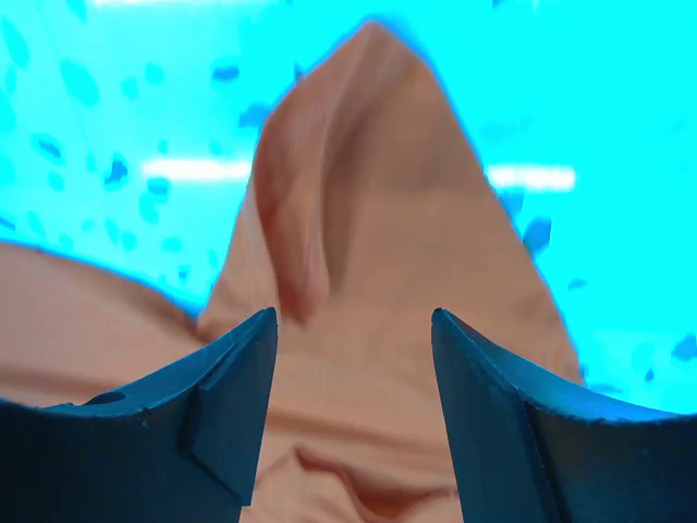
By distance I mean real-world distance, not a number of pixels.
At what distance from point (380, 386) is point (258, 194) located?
13.8cm

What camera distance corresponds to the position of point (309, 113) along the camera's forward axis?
180mm

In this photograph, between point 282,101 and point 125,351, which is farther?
point 125,351

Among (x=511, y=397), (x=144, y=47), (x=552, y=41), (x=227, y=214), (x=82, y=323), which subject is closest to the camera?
(x=511, y=397)

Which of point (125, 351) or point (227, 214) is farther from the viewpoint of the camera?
point (125, 351)

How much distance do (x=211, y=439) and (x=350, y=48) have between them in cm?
14.4

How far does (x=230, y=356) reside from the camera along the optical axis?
9.9 cm

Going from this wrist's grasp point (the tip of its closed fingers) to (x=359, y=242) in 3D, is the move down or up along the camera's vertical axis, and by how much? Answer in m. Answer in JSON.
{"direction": "up", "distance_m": 0.031}

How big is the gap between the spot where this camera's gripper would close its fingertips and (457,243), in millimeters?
78

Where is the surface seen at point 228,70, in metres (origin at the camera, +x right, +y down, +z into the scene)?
(-0.053, -0.082, 0.176)

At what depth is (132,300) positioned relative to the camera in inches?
9.93

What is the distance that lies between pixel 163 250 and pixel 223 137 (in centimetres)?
7.7

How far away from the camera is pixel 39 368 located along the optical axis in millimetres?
307

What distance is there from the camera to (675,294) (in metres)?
0.20

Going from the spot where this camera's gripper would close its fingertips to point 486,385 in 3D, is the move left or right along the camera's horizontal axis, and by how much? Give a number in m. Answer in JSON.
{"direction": "right", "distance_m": 0.028}

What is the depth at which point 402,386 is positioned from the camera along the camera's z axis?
26.0 cm

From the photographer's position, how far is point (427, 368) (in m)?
0.25

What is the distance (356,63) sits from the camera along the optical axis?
0.540 ft

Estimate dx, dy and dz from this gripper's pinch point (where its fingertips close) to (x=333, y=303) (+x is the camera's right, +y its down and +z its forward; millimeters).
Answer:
(-11, 1, 84)

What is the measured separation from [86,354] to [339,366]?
17.6cm

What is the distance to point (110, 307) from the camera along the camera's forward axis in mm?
258

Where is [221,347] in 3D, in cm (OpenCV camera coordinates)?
(-3.3, 1.9, 10.5)

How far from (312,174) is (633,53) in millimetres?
131

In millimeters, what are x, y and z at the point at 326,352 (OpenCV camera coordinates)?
(-18, 50, 254)

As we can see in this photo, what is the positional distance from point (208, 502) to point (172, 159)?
0.541 feet

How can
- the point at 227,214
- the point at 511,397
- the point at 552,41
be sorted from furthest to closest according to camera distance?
the point at 227,214 > the point at 552,41 > the point at 511,397
